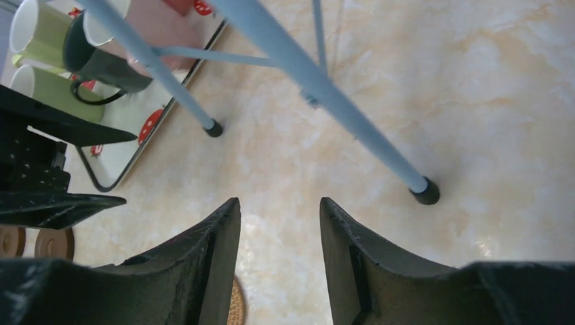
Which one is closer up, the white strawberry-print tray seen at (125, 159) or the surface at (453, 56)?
The surface at (453, 56) is nearer the lens.

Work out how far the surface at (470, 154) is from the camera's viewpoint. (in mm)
It's 237mm away.

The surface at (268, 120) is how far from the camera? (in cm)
Roughly 33.5cm.

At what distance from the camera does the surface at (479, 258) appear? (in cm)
Estimated at 22.4cm.

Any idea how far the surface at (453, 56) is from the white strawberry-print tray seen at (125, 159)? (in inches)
Somewhere around 17.6in.

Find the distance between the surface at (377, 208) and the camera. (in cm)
Its depth is about 26.5cm.

